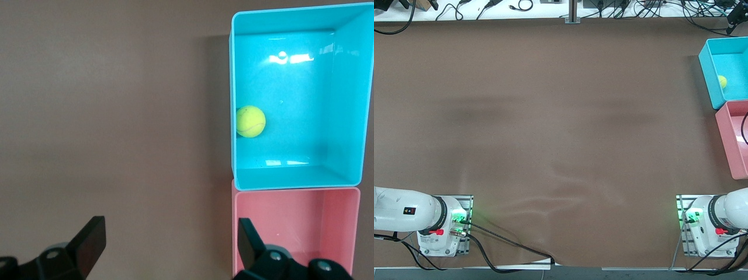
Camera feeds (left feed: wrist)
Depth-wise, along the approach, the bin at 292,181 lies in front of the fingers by 11.3 inches.
